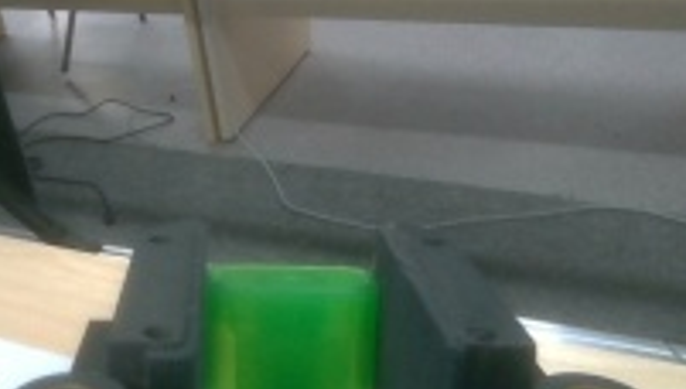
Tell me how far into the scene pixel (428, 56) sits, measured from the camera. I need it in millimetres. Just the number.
2145
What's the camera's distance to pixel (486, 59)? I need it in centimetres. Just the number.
209.8
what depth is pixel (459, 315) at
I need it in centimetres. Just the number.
8.0
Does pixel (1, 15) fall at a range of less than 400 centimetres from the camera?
yes
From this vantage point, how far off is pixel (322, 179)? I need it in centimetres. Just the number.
168.3
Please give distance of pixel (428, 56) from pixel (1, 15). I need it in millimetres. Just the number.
1539
